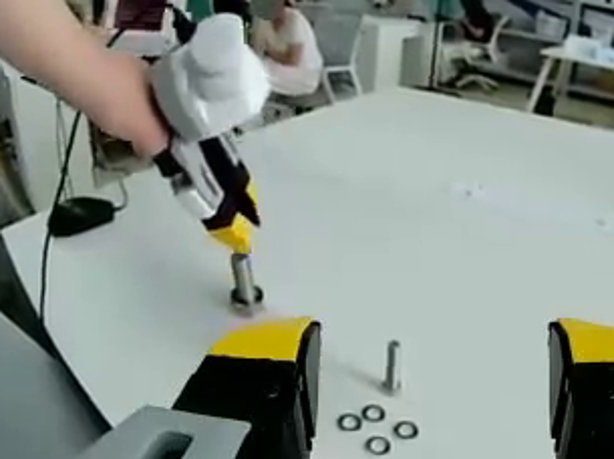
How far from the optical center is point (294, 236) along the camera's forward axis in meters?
0.552

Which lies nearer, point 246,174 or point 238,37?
point 238,37

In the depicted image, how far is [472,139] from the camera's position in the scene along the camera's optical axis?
84.9 centimetres

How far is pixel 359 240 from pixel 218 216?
0.243 meters

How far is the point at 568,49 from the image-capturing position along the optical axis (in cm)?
239.2

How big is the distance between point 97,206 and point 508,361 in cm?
55.3

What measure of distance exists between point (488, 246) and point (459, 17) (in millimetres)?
4125

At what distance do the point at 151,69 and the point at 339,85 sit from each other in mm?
2483

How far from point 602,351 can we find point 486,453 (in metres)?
0.251

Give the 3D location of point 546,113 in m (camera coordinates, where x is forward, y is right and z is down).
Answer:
(2.977, 1.936, -0.907)

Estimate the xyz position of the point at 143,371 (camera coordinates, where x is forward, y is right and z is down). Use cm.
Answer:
(36.1, -15.6, 13.5)

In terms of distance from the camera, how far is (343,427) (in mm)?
312

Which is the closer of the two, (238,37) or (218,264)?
(238,37)

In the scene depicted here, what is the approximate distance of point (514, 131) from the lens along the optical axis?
0.902m

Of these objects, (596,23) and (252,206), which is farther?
(596,23)

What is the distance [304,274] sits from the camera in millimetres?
485

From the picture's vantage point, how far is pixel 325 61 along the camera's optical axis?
2.662 m

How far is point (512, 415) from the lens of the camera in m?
0.297

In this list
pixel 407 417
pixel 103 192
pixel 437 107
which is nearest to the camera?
pixel 407 417

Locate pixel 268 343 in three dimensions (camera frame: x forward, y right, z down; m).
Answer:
(0.102, -0.010, 0.028)

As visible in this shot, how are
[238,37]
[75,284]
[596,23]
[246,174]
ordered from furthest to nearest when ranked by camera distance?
[596,23] → [75,284] → [246,174] → [238,37]

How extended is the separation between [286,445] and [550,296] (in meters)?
0.433

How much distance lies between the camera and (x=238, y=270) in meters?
0.405
